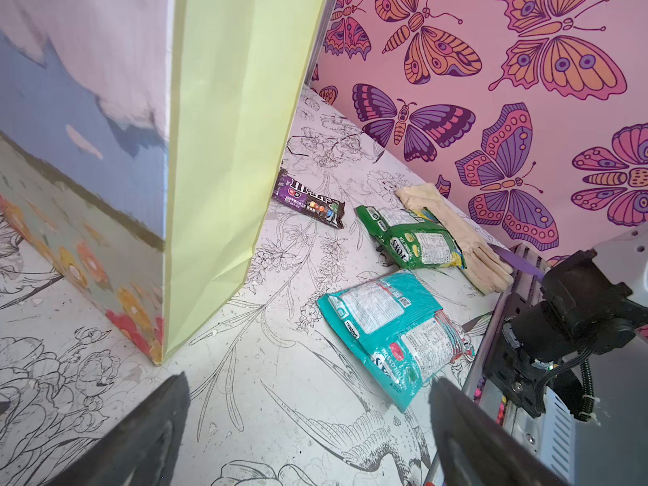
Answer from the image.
1. In image coordinates, must the paper bag at x=220, y=147 move up or down to reach the green-and-yellow packet at x=413, y=237?
(a) up
(b) down
b
2. What horizontal direction, left or right, takes the paper bag at x=220, y=147 to the green-and-yellow packet at x=413, y=237 in this picture?
(a) right
(b) left
a
3. The green-and-yellow packet at x=413, y=237 is fixed. To meet it, should the paper bag at x=220, y=147 go farther from the camera or closer to the camera? Choose one of those two.
(a) closer
(b) farther
b
